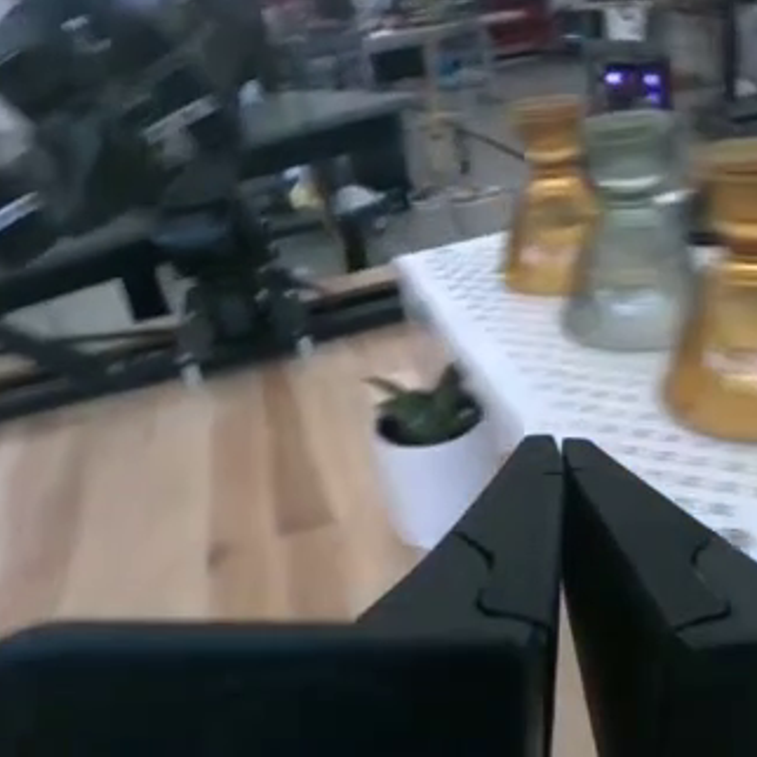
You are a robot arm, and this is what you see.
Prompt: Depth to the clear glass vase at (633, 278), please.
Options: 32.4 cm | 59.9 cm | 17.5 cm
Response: 32.4 cm

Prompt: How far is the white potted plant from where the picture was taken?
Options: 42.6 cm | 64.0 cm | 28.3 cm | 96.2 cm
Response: 42.6 cm

